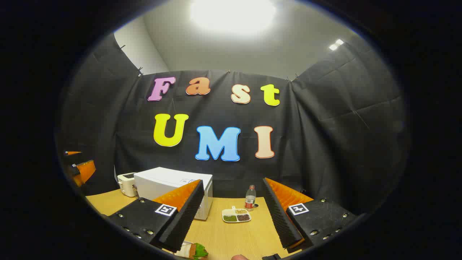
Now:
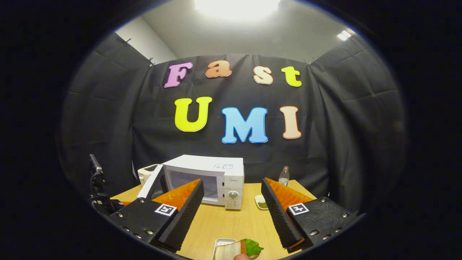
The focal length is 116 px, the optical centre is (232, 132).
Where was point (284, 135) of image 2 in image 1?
[256, 154]
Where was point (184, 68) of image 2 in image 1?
[167, 83]
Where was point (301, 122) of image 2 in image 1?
[275, 142]
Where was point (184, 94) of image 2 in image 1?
[164, 109]
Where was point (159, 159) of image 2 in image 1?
[137, 168]
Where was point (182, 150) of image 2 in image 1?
[158, 162]
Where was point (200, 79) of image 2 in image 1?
[180, 95]
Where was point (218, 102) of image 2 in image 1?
[194, 120]
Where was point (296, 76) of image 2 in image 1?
[275, 94]
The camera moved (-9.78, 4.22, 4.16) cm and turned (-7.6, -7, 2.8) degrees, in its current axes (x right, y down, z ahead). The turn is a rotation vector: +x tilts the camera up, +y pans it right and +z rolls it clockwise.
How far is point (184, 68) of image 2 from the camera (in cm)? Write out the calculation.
Same point in image 1: (167, 83)
Lens distortion: too large to triangulate
Estimated depth ~ 87.7 cm
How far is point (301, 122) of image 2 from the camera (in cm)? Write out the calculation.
Same point in image 1: (275, 142)
Lens distortion: too large to triangulate
Estimated depth ~ 82.4 cm
